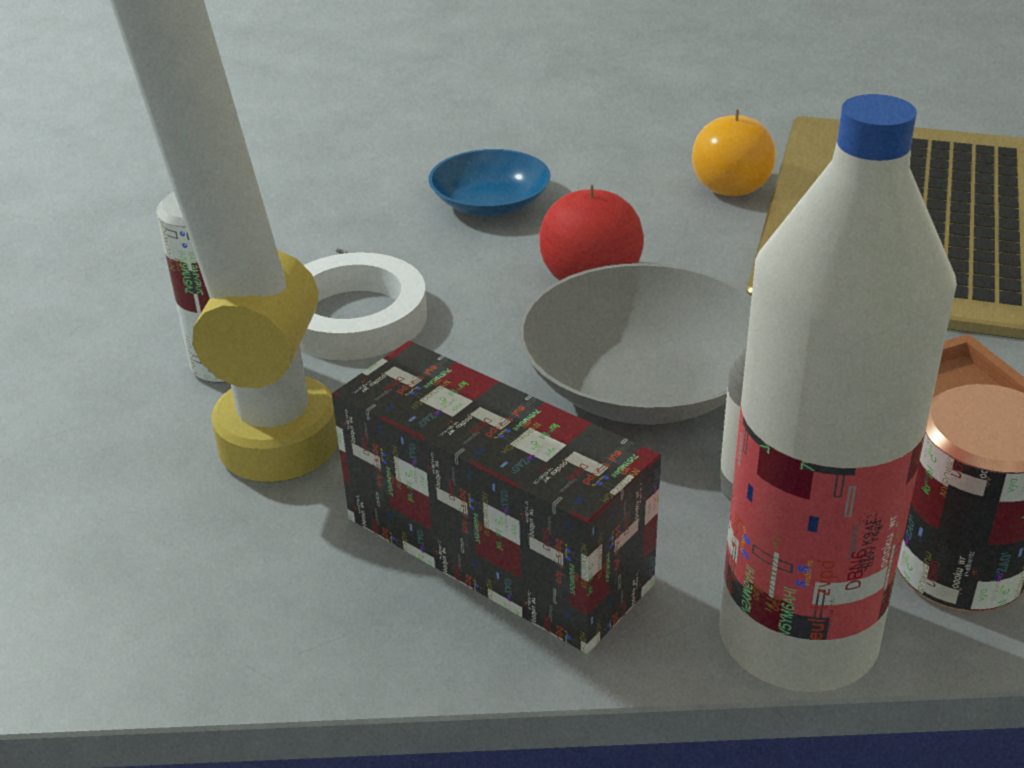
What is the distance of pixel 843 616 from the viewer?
64.7 cm

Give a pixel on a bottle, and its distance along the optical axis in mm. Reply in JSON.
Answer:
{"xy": [834, 409], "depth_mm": 569}

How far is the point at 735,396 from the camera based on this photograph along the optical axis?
2.485ft

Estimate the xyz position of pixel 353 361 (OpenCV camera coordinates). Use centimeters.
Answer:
(-11.5, -1.6, 93.3)

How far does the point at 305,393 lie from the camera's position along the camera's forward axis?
0.827 meters

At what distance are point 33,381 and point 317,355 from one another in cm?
20.3

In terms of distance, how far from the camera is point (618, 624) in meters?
0.722

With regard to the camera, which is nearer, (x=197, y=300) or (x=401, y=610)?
(x=401, y=610)

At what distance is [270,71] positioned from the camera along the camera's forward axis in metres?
1.363

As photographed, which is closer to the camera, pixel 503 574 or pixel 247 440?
pixel 503 574

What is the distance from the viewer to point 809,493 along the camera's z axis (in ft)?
1.972

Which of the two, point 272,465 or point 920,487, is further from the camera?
point 272,465

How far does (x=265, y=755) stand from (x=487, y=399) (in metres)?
0.227

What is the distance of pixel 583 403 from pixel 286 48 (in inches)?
29.88

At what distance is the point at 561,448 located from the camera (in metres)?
0.692

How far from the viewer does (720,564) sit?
2.485ft

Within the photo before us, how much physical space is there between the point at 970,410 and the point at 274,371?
1.310ft

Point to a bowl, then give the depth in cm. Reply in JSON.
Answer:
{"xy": [489, 181], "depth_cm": 114.0}

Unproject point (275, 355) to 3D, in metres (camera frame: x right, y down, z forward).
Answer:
(-0.141, -0.017, 0.769)
